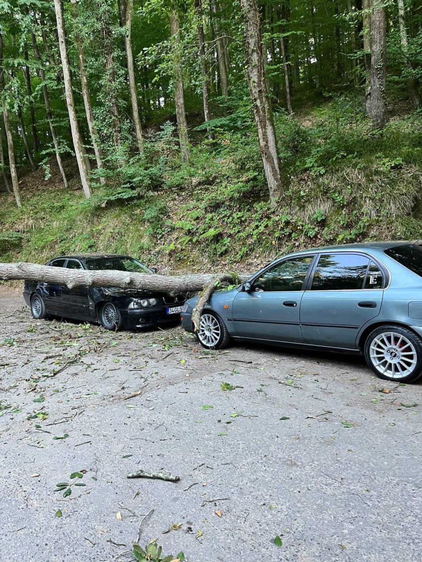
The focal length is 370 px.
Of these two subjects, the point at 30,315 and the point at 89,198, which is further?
the point at 89,198

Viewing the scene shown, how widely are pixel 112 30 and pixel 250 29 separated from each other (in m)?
10.9

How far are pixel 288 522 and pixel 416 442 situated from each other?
149 centimetres

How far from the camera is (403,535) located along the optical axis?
2.14 metres

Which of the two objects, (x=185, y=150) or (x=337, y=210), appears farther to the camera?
(x=185, y=150)

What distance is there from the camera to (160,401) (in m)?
4.29

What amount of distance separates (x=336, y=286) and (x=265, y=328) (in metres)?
1.30

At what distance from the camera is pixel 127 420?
152 inches

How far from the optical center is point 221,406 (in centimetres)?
409

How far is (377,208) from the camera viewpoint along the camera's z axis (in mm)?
9180

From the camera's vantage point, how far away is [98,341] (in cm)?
749

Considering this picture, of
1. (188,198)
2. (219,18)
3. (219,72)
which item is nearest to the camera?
(188,198)

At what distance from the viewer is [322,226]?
986 centimetres

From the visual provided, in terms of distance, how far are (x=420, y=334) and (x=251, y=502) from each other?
2.92 metres

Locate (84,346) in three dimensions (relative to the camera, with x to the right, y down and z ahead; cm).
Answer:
(-242, 125, 715)

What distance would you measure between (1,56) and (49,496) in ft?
85.2

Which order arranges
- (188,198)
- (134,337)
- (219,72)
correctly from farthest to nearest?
(219,72)
(188,198)
(134,337)

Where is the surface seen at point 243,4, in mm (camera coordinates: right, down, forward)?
(846, -7199, 9719)

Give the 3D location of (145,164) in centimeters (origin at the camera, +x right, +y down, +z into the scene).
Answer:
(-267, -474, 1516)

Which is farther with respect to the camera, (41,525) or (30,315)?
(30,315)

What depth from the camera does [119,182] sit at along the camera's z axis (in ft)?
53.4

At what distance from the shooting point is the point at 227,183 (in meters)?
13.1

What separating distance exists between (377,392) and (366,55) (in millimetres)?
15062
